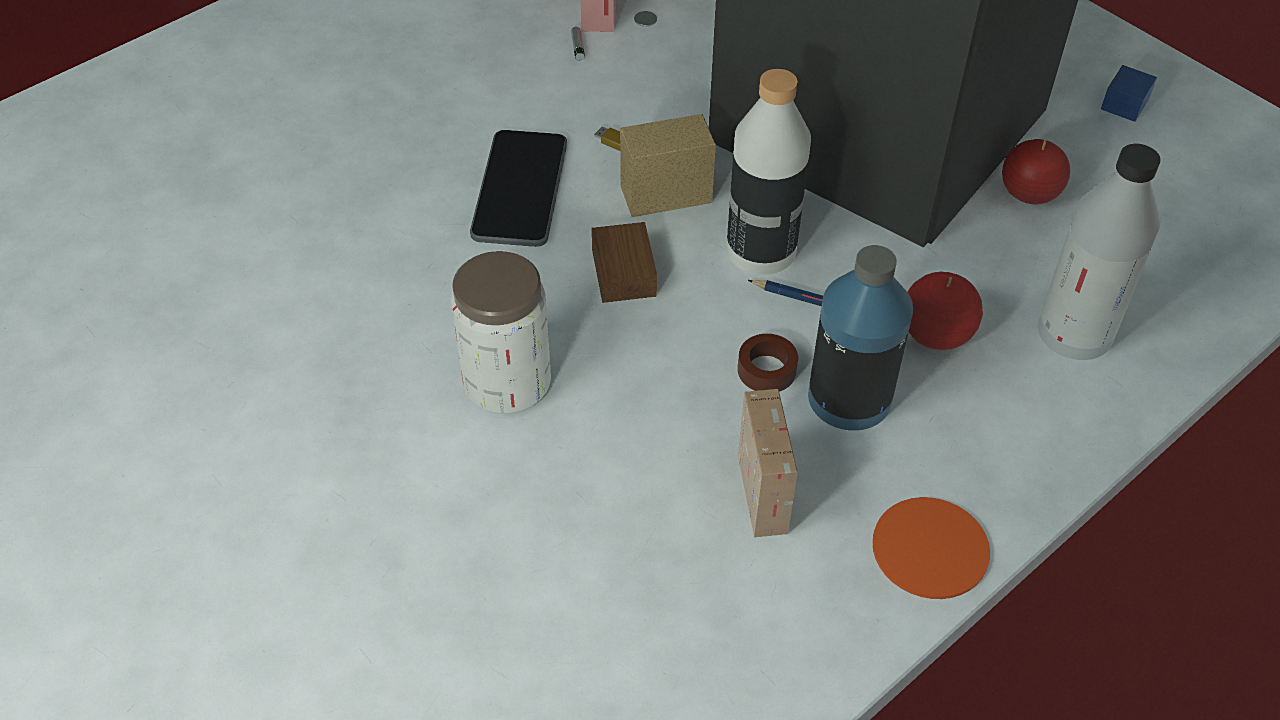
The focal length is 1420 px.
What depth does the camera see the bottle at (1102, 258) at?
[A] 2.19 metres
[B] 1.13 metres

B

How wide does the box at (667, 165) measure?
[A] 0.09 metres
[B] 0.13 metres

A

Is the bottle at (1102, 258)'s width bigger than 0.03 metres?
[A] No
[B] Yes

B

